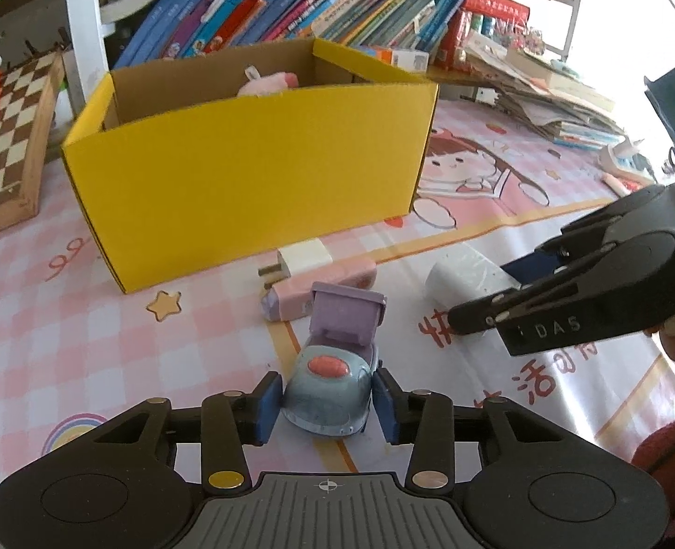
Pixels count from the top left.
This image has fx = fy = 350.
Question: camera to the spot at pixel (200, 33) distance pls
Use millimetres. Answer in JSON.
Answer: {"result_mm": 410}

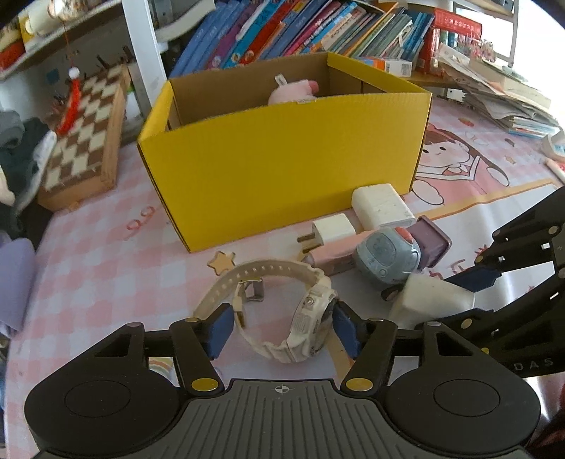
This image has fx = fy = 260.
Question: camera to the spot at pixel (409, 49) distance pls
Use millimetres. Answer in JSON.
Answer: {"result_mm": 465}

